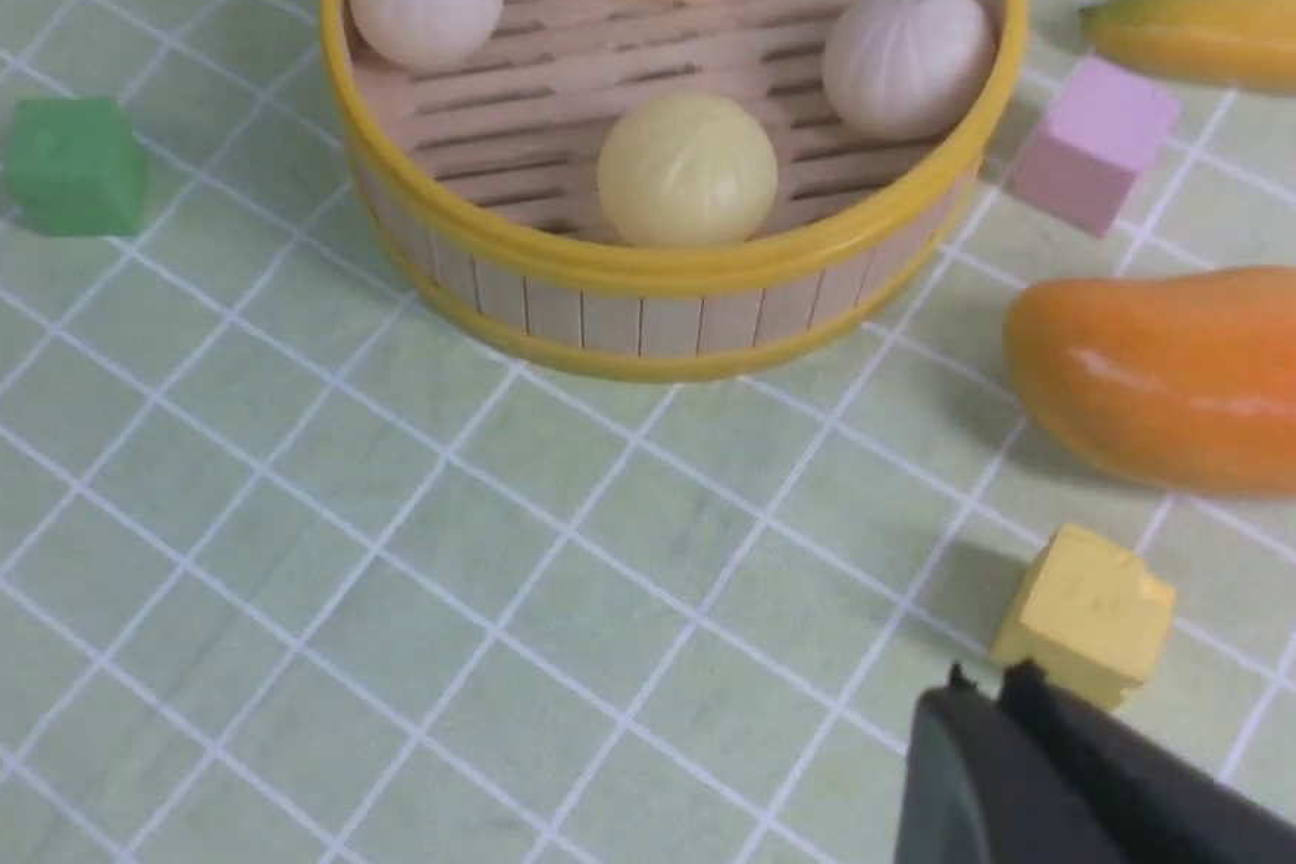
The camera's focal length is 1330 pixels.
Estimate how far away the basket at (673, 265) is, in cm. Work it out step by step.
Physical size: about 19.4 cm
Opposite edges: (347, 146), (986, 146)
Size in pixels = 986 - 347 = 639 px
Depth = focal length * physical size / size in pixels = 1330 * 19.4 / 639 = 40.4 cm
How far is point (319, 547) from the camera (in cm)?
43.5
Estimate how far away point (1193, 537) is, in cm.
40.0
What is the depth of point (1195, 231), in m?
0.441
